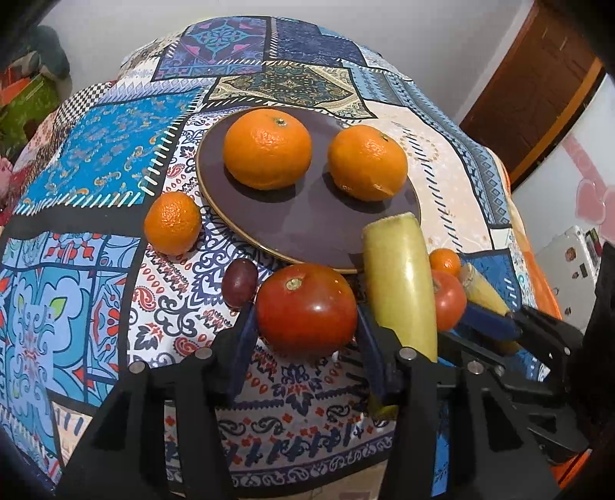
Please report the distance between the lens and the dark round plate at pixel (307,227). -> 0.164 m
Estimate the distance between the camera and the purple grape at pixel (240,282). -> 0.115 m
Identify the one closer to the camera: the spot at (349,75) or the red tomato at pixel (306,309). -> the red tomato at pixel (306,309)
